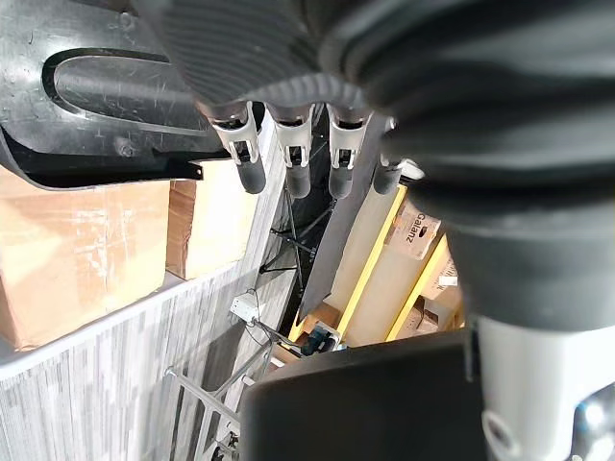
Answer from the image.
(1) which one is more distant the spot at pixel (571, 442) or the spot at pixel (548, 26)
Use a full sentence.
Solution: In terms of distance to the camera, between the spot at pixel (571, 442) and the spot at pixel (548, 26) the larger belongs to the spot at pixel (571, 442).
(2) Who is nearer to the camera, the spot at pixel (280, 127) or the spot at pixel (322, 436)? Use a full sentence.
Solution: Between the spot at pixel (322, 436) and the spot at pixel (280, 127), the nearer to the camera turns out to be the spot at pixel (322, 436).
(3) how far is the spot at pixel (345, 441) from the spot at pixel (598, 414) in real life
[inches] Use a full sentence.
Solution: The real-world distance between the spot at pixel (598, 414) and the spot at pixel (345, 441) is approximately 2.6 inches.
(4) Measure how much further back the spot at pixel (345, 441) is relative to the spot at pixel (515, 410). [inches] Use a full sentence.
Solution: Subtracting the depth of the spot at pixel (515, 410) from that of the spot at pixel (345, 441) gives 1.3 inches.
